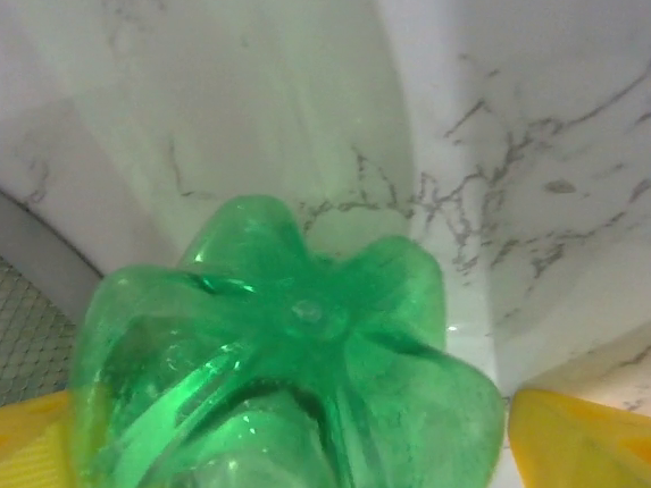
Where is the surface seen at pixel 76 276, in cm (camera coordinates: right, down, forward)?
(-7.6, 1.0, 13.4)

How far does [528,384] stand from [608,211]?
0.039 meters

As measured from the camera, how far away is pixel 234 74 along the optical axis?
85mm

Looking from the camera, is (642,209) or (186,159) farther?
(186,159)

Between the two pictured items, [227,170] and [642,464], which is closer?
[642,464]

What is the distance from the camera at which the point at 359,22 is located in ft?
0.231

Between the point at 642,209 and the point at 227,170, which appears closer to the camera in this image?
the point at 642,209

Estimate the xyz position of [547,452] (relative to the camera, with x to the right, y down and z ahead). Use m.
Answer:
(0.039, 0.037, 0.081)

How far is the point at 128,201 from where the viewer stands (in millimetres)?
117

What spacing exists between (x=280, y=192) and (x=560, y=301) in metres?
0.057

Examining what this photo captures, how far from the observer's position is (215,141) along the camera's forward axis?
95 mm

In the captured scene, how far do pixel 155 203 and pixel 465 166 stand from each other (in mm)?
77

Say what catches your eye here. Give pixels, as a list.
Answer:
- green bottle (290, 360)

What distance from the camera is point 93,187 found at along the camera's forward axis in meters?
0.121

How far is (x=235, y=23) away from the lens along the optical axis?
80 mm

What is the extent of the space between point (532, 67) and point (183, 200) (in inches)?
3.11

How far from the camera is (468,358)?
0.093 m

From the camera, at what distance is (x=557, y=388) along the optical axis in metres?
0.087
